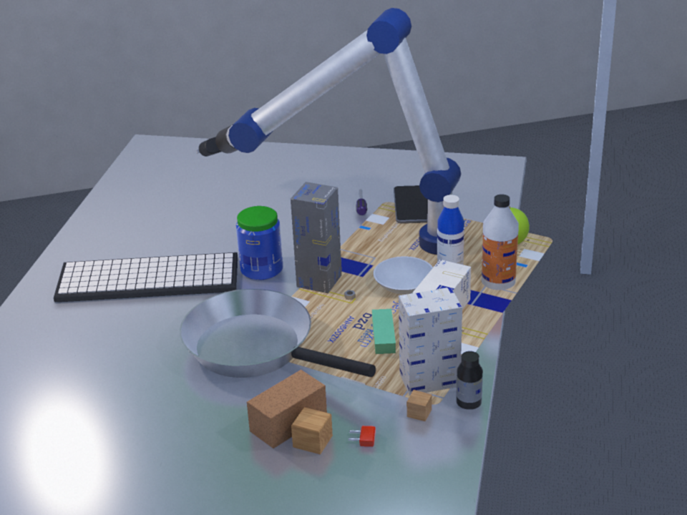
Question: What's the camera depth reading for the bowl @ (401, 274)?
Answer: 2.29 m from the camera.

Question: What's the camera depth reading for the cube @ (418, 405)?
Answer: 1.91 m from the camera.

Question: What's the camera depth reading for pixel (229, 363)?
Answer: 2.07 m from the camera.

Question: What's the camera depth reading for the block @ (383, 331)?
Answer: 2.10 m from the camera.

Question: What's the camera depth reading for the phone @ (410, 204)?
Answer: 2.52 m from the camera.

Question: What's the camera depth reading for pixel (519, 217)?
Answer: 2.34 m from the camera.

